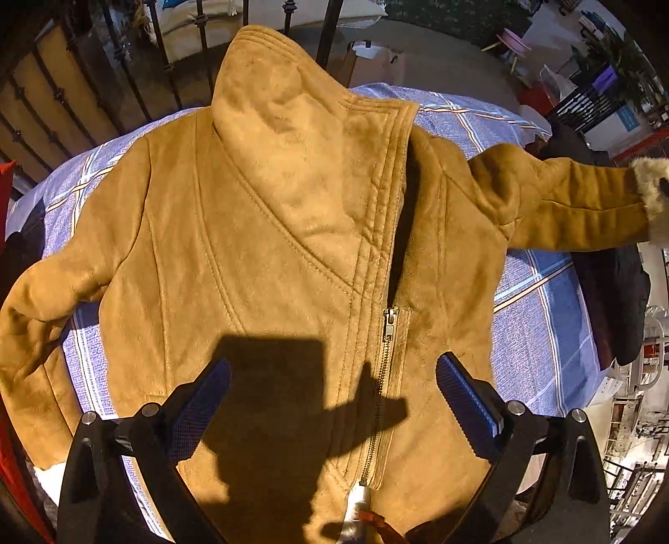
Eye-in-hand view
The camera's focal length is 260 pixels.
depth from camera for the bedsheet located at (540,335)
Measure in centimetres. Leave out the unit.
28.4

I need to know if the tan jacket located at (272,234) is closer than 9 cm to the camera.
No.

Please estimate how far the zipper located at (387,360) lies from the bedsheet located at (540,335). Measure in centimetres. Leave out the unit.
27.3

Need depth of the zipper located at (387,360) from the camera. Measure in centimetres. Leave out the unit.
20.7

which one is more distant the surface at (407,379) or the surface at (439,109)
surface at (439,109)

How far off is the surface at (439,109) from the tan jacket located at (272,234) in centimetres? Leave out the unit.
35.3

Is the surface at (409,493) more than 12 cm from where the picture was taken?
Yes.

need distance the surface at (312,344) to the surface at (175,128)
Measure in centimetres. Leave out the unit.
29.1

